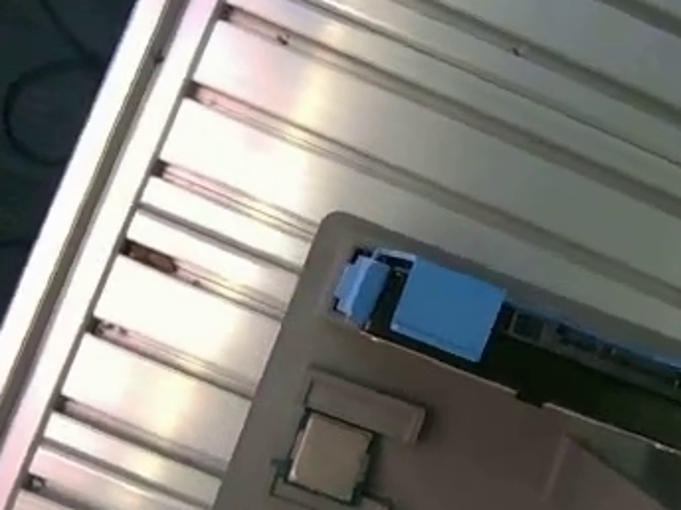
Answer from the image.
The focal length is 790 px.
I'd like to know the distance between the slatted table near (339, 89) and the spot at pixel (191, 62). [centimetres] approximately 7.0 cm
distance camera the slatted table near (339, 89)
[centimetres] approximately 37.1 cm
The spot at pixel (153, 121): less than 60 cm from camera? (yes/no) yes
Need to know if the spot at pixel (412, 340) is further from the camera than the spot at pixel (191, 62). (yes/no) no
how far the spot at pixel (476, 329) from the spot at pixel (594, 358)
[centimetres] approximately 3.6 cm
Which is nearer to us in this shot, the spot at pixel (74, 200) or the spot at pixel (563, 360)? the spot at pixel (563, 360)
